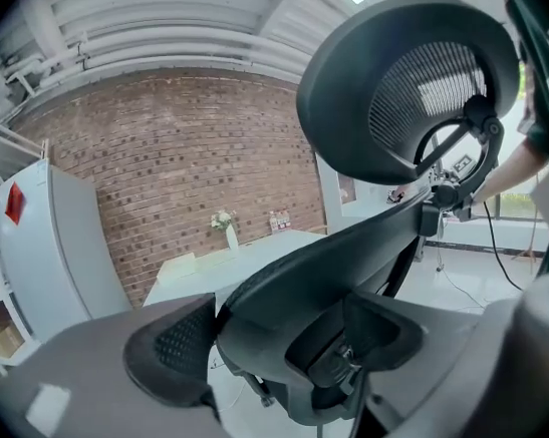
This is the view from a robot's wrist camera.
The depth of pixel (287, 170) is 158.6 cm.
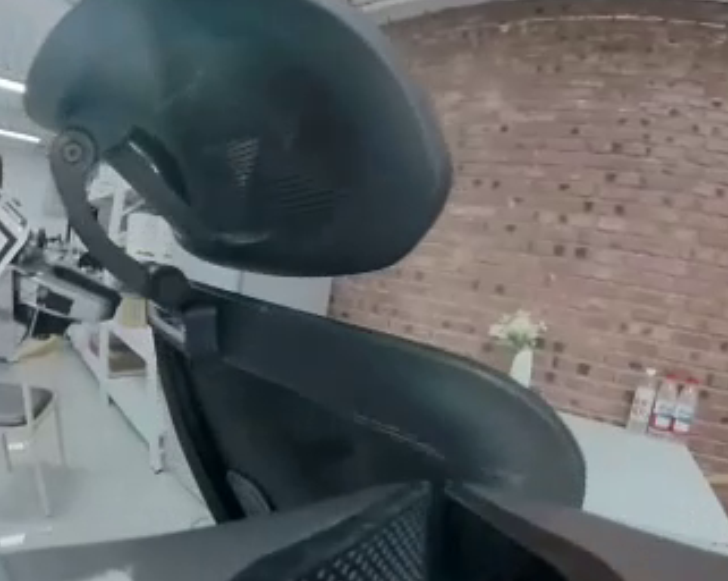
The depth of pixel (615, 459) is 68.5 cm.
